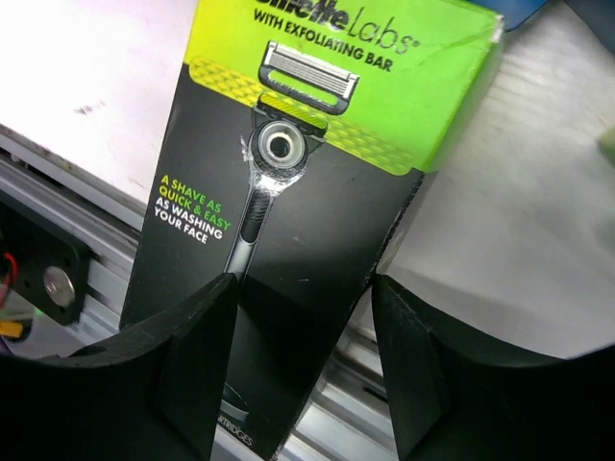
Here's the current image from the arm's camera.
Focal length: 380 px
Distance of the spot at pixel (558, 321) from the lens? Approximately 15.3 cm.
Distance of the spot at pixel (259, 224) from the lens? Approximately 13.3 cm.
Distance of the spot at pixel (225, 60) from the lens? Approximately 12.5 cm.
Distance of the spot at pixel (574, 61) from the lens? Approximately 13.4 cm.
